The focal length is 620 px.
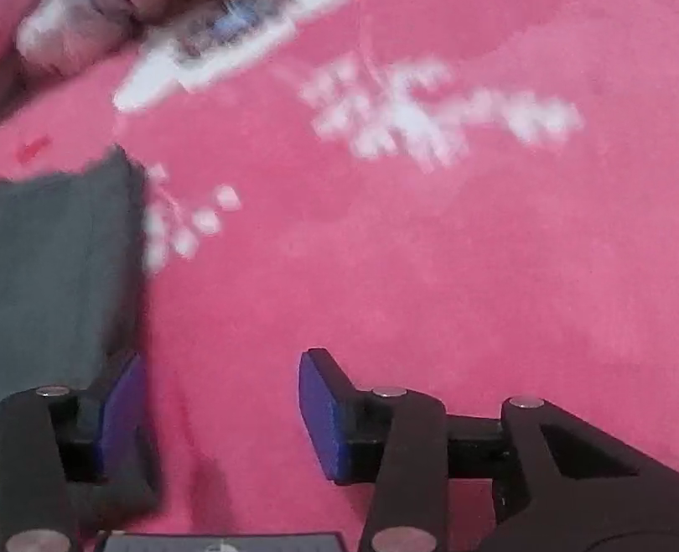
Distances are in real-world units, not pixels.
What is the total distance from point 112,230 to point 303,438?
5.91 inches

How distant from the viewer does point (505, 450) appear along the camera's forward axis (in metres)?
0.091

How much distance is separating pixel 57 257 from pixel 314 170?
12.3 centimetres

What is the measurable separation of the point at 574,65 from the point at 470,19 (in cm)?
9.6

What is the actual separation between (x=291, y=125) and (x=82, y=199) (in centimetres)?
11.4

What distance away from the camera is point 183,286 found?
25.0cm

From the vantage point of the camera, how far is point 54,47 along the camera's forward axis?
1.995 feet

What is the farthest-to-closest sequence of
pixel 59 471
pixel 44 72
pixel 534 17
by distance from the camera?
pixel 44 72, pixel 534 17, pixel 59 471

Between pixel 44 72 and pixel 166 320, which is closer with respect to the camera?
pixel 166 320

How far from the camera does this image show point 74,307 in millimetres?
232

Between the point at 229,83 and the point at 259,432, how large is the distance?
295 millimetres

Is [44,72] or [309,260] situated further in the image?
[44,72]

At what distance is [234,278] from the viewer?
0.238m

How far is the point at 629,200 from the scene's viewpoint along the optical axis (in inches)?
6.99

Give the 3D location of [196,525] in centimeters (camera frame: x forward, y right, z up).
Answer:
(15.9, -3.6, -6.9)

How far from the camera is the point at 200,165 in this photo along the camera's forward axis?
12.93 inches

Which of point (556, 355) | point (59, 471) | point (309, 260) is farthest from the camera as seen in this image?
point (309, 260)

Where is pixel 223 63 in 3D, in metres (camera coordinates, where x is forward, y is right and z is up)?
(0.448, -0.085, 0.160)

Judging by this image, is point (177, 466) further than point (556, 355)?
Yes

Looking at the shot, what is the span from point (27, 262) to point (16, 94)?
1.837 feet

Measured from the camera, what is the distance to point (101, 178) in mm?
309

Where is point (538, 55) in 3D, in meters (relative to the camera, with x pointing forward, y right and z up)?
(0.262, 0.093, 0.096)

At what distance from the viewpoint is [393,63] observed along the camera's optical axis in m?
0.317
